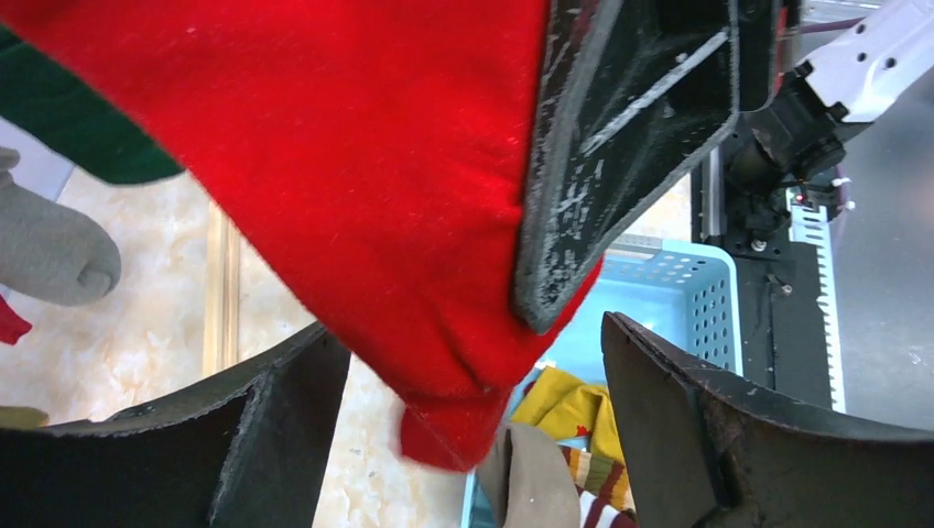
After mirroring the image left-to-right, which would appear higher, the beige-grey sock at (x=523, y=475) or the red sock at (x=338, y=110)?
The red sock
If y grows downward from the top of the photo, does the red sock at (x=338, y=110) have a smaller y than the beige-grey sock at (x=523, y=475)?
Yes
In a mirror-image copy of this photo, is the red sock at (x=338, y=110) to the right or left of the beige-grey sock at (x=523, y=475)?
Right
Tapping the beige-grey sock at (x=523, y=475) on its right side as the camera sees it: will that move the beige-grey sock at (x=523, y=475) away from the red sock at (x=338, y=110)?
No
